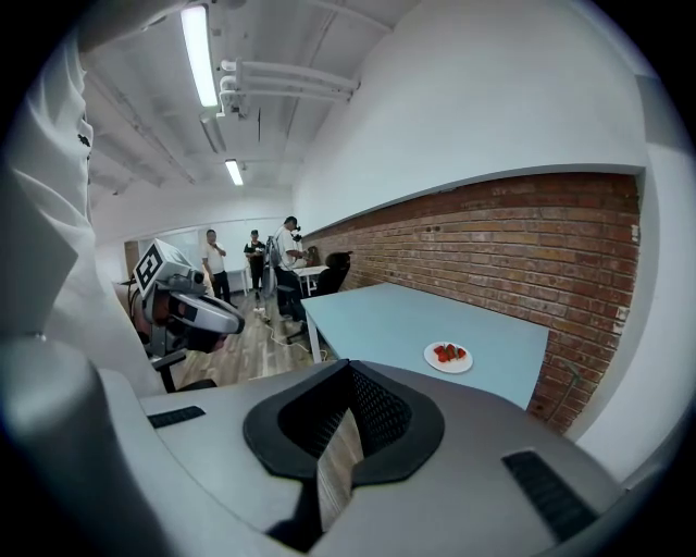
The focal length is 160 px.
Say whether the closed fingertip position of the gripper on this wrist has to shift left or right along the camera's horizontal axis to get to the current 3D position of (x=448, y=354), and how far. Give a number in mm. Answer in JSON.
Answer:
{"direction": "right", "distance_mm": 314}

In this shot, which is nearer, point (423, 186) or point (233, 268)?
point (423, 186)

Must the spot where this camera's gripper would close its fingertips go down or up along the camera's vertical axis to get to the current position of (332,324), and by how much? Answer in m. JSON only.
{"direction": "down", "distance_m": 0.166}

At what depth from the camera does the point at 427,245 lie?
3.398 ft

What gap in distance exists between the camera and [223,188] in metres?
3.37

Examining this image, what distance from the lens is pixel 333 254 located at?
54.30 inches

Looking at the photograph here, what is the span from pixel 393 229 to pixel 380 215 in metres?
0.21

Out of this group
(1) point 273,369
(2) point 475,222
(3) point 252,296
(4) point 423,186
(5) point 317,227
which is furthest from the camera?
(3) point 252,296

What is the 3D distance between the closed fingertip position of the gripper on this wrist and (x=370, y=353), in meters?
0.47

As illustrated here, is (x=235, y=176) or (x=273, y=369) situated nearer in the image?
(x=273, y=369)

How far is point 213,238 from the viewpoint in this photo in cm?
267.4

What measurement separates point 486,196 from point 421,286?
713 millimetres

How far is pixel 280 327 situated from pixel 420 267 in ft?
6.54

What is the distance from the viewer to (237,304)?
10.361 ft

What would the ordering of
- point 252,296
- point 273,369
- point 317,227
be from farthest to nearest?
point 252,296, point 317,227, point 273,369

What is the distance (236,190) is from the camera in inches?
139.54

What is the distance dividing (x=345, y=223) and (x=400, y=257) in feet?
3.38

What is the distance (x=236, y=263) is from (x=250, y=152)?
2695 millimetres

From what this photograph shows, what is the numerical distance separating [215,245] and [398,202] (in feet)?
11.12

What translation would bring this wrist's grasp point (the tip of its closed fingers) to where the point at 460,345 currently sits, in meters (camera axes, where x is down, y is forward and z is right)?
(0.189, 0.391, 0.410)

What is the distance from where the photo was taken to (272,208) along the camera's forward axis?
4.03 meters

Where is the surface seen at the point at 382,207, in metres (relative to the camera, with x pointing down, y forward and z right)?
(-0.595, 1.291, 0.282)

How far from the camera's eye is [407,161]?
88.9 centimetres

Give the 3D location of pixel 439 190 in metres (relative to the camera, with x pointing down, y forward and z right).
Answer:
(-0.543, 0.869, 0.567)

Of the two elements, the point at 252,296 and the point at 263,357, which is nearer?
the point at 263,357

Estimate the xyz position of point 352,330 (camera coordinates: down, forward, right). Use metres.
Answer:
(0.226, 0.689, 0.019)

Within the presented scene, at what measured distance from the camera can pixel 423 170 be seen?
80.6 centimetres
